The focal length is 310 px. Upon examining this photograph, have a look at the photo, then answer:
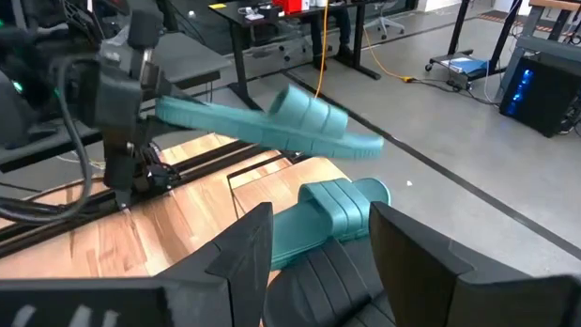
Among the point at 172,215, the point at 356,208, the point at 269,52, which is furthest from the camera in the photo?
the point at 269,52

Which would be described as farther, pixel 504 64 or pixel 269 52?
pixel 269 52

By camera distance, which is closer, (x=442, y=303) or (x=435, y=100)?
(x=442, y=303)

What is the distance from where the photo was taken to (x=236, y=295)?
6.3cm

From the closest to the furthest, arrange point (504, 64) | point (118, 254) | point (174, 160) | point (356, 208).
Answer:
point (356, 208) < point (118, 254) < point (174, 160) < point (504, 64)

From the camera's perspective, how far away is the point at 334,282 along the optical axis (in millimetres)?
356

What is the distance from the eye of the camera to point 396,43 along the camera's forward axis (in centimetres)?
394.3

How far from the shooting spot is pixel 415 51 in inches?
146.29

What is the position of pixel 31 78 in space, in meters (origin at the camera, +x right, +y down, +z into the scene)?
(-0.199, -0.065, 0.234)

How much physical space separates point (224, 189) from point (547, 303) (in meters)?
0.763

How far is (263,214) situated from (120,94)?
229 mm

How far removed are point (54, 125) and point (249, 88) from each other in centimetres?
231.1

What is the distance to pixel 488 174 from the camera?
201.0cm

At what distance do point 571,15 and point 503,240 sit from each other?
204.5 cm

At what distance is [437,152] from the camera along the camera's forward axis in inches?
86.84

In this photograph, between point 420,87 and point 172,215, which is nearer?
point 172,215

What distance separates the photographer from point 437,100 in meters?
2.813

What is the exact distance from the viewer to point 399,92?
9.628 ft

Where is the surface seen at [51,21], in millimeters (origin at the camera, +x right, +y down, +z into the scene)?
(-201, -120, 256)

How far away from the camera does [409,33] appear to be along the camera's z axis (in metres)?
4.215

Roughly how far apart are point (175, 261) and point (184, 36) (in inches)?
41.16

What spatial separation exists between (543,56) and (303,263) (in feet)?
9.391

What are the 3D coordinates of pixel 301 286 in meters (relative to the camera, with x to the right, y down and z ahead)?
(0.014, 0.148, 0.366)
